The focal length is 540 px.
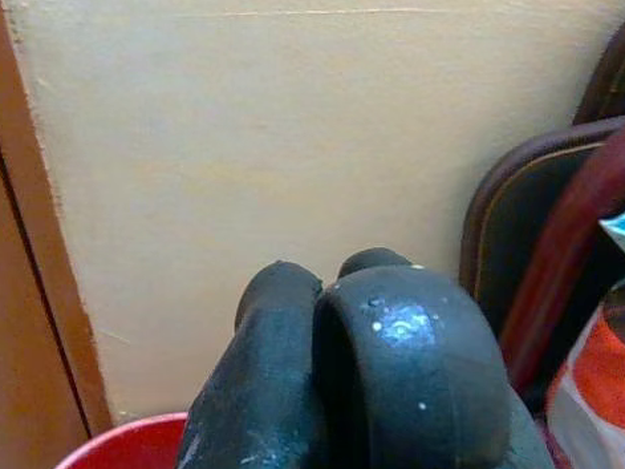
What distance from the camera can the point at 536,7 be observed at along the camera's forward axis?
1.548ft

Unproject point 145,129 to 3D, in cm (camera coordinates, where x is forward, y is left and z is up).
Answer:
(46.2, 14.3, 9.0)

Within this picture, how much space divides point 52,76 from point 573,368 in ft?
1.709

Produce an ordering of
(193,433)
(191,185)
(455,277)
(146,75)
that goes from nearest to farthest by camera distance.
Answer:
(193,433) → (146,75) → (191,185) → (455,277)

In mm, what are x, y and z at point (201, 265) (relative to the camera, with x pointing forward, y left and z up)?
(552, 115, -31)

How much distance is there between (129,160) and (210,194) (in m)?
0.079

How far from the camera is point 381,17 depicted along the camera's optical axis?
0.449 metres

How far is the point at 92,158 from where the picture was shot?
467 millimetres

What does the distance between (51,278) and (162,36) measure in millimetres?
263

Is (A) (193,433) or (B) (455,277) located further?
(B) (455,277)

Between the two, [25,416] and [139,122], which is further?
[25,416]

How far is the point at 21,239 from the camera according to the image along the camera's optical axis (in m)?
0.498

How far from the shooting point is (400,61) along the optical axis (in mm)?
472

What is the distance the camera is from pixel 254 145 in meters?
0.488

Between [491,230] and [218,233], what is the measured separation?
26.8 centimetres

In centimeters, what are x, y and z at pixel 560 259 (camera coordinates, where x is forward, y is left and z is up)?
(47.9, -21.9, -2.2)

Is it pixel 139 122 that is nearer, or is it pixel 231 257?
pixel 139 122

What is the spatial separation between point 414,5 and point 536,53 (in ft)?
0.425

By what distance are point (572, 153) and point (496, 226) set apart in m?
0.093

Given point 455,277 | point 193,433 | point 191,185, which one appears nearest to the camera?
point 193,433

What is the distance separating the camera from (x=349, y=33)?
1.476ft

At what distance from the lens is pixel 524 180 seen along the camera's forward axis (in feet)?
1.661

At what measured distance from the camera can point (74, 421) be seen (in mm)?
649
